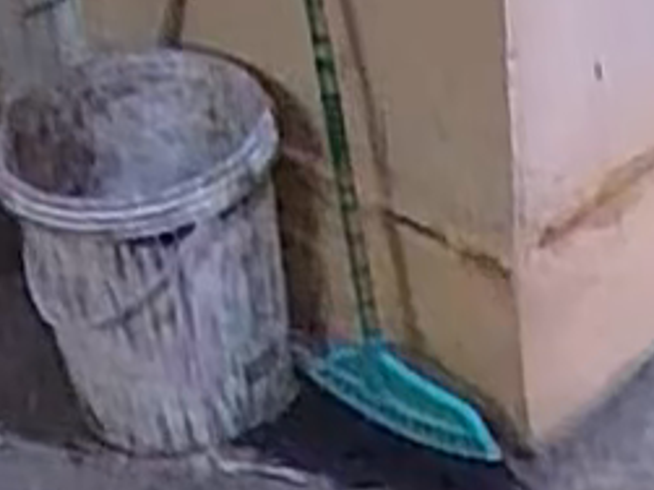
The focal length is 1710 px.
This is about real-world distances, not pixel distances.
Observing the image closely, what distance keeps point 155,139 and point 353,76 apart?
11.58 inches

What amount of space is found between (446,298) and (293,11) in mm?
333

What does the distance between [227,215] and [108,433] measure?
0.304 m

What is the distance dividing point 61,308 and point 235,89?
291 millimetres

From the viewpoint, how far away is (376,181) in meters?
1.637

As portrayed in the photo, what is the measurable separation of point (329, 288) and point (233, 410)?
16.1cm

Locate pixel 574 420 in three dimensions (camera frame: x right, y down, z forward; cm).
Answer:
(26.6, 18.9, 183.5)

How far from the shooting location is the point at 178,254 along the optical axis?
163.3 cm

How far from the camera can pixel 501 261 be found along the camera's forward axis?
1.635 metres

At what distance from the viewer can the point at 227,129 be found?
172.4 centimetres

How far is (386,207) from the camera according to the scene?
1.661 meters

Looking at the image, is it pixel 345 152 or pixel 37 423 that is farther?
pixel 37 423

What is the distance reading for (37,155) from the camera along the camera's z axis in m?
1.858

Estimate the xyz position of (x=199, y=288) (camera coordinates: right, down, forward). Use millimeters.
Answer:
(-124, 42, 1661)

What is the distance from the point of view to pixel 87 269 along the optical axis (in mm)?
1696

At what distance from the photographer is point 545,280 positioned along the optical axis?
1.688 m

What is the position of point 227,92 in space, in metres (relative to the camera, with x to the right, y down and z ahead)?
(-0.099, -0.153, 1.707)

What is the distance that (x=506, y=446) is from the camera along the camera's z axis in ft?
5.715

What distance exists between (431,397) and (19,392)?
17.91 inches
